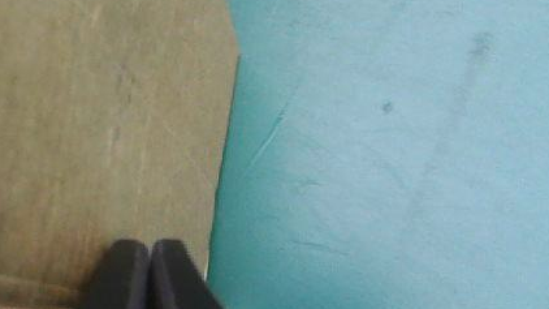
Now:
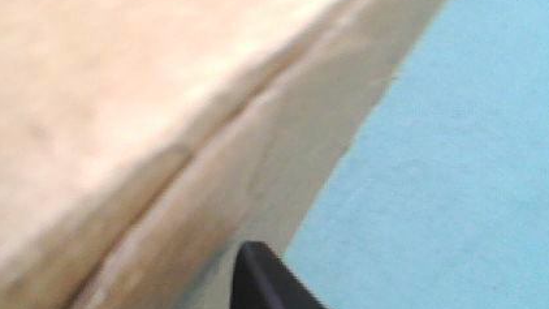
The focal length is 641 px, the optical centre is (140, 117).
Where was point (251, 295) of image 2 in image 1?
on the gripper
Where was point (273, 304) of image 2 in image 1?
on the gripper
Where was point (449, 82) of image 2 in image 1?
out of view
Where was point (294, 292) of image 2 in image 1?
on the gripper
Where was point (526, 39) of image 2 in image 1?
out of view
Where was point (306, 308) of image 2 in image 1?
on the gripper
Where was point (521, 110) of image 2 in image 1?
out of view
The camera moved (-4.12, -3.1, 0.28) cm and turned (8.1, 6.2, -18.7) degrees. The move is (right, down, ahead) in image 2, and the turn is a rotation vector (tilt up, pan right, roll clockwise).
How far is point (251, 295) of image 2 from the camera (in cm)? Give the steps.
Match in image 1: it moves with the camera, so can't triangulate
Estimated depth ≈ 10.1 cm
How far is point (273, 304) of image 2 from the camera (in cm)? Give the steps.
Match in image 1: it moves with the camera, so can't triangulate
Estimated depth ≈ 9.4 cm
